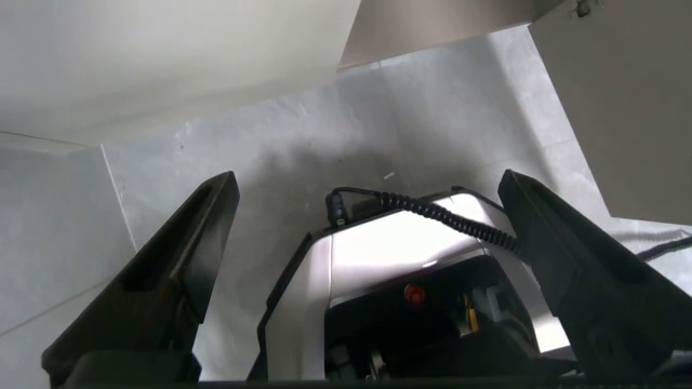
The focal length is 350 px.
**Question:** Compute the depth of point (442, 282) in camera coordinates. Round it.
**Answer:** 51cm

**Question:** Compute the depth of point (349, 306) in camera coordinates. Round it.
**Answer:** 49cm

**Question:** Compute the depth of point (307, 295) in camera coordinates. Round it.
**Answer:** 48cm

